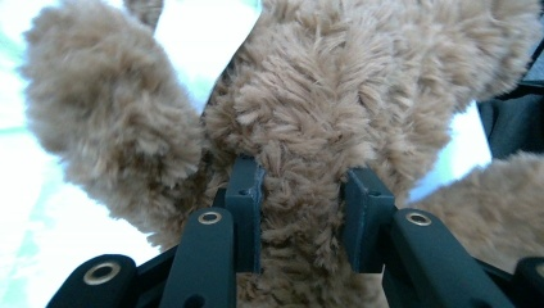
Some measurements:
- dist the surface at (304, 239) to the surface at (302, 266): 0.010 metres
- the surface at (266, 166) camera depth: 0.096 metres
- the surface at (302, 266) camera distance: 0.096 metres
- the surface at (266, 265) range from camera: 0.098 metres
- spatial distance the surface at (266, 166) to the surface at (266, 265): 0.035 metres
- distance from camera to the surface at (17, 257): 0.244 metres
